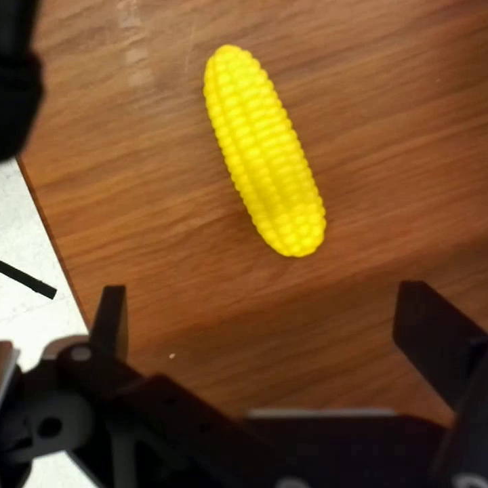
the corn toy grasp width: 30 millimetres
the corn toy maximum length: 93 millimetres
